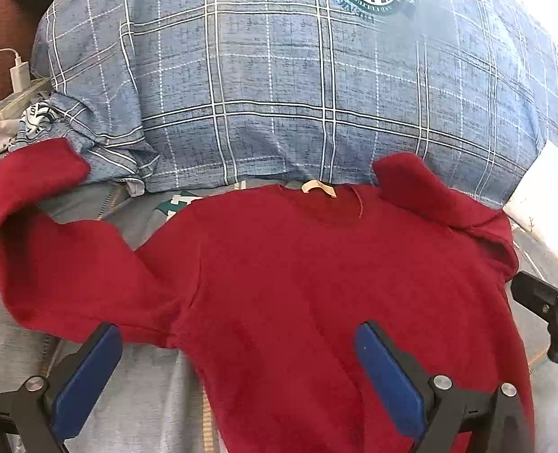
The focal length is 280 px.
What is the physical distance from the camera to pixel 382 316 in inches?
8.04

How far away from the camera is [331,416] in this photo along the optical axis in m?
0.14

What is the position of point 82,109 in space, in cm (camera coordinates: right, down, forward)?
(-26.3, -16.8, 28.4)

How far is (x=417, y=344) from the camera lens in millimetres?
187

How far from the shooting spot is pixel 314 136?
0.35 metres

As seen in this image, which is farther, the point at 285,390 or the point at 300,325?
the point at 300,325

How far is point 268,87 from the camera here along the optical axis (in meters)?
0.33

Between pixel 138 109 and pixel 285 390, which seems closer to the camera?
pixel 285 390

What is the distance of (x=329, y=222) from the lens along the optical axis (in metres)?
0.30

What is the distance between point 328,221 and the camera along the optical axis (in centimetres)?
30.4

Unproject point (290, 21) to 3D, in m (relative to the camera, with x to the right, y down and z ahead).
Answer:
(0.027, -0.275, 0.297)

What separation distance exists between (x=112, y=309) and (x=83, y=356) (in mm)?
99

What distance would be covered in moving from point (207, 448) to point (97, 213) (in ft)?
0.89

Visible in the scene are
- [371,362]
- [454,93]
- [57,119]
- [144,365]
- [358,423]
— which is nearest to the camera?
[371,362]

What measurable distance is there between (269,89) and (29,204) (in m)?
0.30

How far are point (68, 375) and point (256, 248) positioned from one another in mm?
196

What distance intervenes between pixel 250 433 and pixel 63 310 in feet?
0.49

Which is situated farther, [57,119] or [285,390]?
[57,119]

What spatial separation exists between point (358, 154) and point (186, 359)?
329 mm

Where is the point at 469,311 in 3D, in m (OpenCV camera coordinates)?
(0.185, 0.076, 0.208)

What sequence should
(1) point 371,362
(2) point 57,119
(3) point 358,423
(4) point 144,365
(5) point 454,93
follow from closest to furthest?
(1) point 371,362
(3) point 358,423
(4) point 144,365
(2) point 57,119
(5) point 454,93

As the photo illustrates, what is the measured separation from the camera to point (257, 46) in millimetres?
308

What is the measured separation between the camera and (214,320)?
17.6cm
